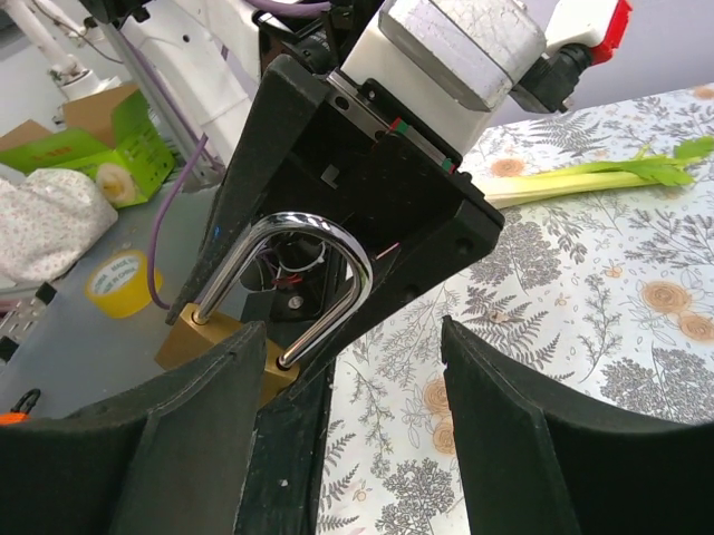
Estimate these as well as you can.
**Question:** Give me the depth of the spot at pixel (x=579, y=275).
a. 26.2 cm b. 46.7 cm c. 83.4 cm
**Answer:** b

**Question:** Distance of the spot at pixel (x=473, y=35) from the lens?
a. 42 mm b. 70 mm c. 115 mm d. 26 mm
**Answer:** c

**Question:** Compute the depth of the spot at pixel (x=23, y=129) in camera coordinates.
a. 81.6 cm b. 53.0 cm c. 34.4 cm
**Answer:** a

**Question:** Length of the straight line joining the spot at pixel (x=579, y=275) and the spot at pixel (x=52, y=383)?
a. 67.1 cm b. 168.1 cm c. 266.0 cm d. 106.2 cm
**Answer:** a

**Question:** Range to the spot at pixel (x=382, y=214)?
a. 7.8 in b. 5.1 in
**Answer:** a

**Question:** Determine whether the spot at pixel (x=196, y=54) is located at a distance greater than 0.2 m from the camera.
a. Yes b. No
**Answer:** a

